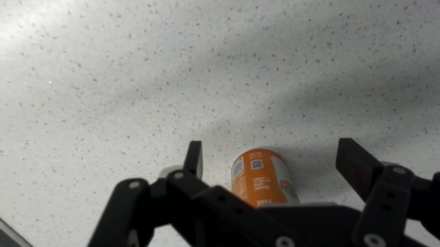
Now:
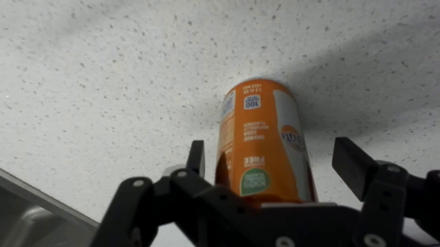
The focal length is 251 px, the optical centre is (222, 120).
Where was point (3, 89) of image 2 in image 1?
[56, 155]
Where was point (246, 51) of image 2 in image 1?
[251, 129]
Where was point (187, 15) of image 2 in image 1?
[212, 105]
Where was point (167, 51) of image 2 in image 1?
[194, 128]
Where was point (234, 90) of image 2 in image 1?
[242, 156]
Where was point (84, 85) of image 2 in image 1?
[124, 152]
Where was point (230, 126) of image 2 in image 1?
[242, 181]
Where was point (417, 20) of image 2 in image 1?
[359, 112]
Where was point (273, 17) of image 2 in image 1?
[269, 108]
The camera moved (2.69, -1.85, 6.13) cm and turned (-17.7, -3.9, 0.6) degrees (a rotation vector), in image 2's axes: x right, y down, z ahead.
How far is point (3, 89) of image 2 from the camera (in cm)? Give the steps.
In image 1: (56, 155)
Lens distortion: small
Without the rotation = (56, 155) rotated by (17.7, 3.9, -0.6) degrees = (79, 79)
Parallax in x = 79 - 3 = 76 px
Pixels from centre = 79 - 222 = -143 px
Depth = (focal length * move right - pixels from centre * move ahead) / parallax = (251 * 2.69 - (-143) * 6.13) / 76 = (675.19 - (-876.59)) / 76 = 1551.78 / 76 = 20.4 cm
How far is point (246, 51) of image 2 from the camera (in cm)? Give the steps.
In image 1: (251, 129)
Lens distortion: small
Without the rotation = (251, 129) rotated by (17.7, 3.9, -0.6) degrees = (270, 49)
Parallax in x = 270 - 246 = 24 px
Pixels from centre = 270 - 222 = 48 px
Depth = (focal length * move right - pixels from centre * move ahead) / parallax = (251 * 2.69 - 48 * 6.13) / 24 = (675.19 - 294.24) / 24 = 380.95 / 24 = 15.9 cm
